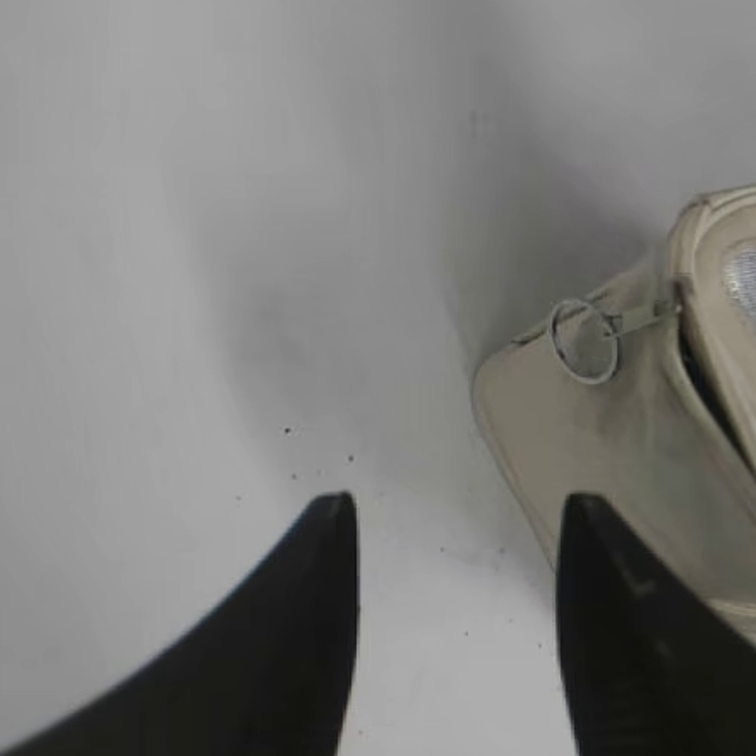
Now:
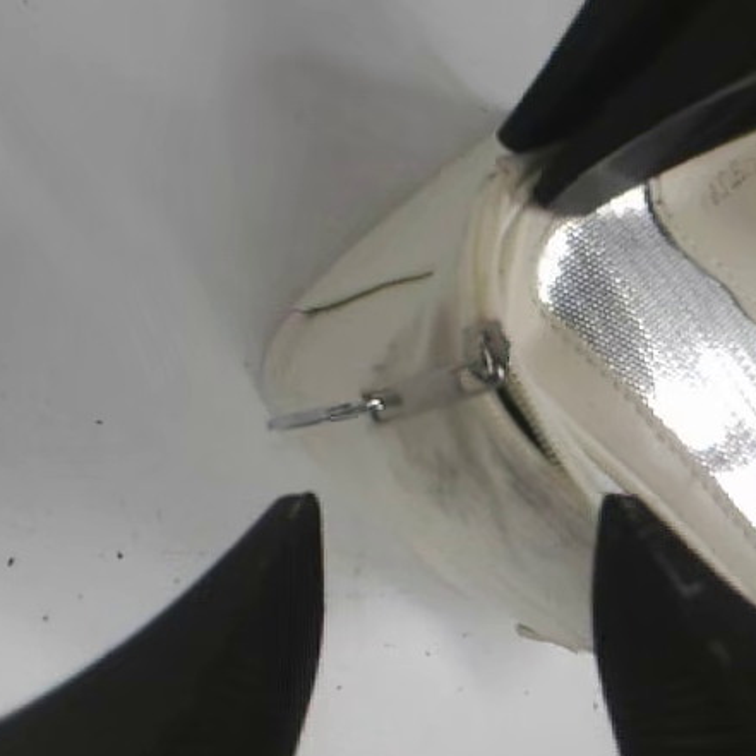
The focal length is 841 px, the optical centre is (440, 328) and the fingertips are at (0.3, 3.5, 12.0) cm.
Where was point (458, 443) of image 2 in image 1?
[633, 370]
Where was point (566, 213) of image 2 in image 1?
[750, 239]
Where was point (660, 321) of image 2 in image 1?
out of view
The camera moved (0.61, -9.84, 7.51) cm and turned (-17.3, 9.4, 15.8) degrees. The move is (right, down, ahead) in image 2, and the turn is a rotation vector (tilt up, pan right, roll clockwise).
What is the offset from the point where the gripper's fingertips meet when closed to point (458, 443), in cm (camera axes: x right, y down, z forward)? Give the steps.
In image 1: (633, 370)
Lens distortion: small
Without the rotation = (633, 370) rotated by (17.3, -9.4, -15.8) degrees = (466, 79)
Shift in y = 79 - 443 = -364 px
Pixels from centre = 79 - 328 = -249 px
Depth = (focal length * move down - pixels from centre * move ahead) / shift = (841 * (-9.84) - (-249) * 7.51) / (-364) = (-8275.44 - (-1869.99)) / (-364) = -6405.45 / (-364) = 17.6 cm
Right of the camera = (x - centre x) * depth / focal length = (458 - 440) * 17.6 / 841 = 0.4 cm
Down from the camera = (y - centre y) * depth / focal length = (443 - 328) * 17.6 / 841 = 2.4 cm
From the fingertips = (right, down, depth) - fingertips = (0.4, 2.4, 17.6) - (0.3, 3.5, 12.0) = (0.1, -1.1, 5.6) cm
Is that point where the fingertips would close? no
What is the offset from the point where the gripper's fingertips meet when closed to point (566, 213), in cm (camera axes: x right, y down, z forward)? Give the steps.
In image 1: (750, 239)
Lens distortion: small
Without the rotation = (750, 239) rotated by (17.3, -9.4, -15.8) degrees = (550, -91)
Shift in y = -91 - 213 = -304 px
Pixels from centre = -91 - 328 = -419 px
Depth = (focal length * move down - pixels from centre * move ahead) / shift = (841 * (-9.84) - (-419) * 7.51) / (-304) = (-8275.44 - (-3146.69)) / (-304) = -5128.75 / (-304) = 16.9 cm
Right of the camera = (x - centre x) * depth / focal length = (566 - 440) * 16.9 / 841 = 2.5 cm
Down from the camera = (y - centre y) * depth / focal length = (213 - 328) * 16.9 / 841 = -2.3 cm
From the fingertips = (right, down, depth) - fingertips = (2.5, -2.3, 16.9) - (0.3, 3.5, 12.0) = (2.2, -5.8, 4.9) cm
Is that point where the fingertips would close? no
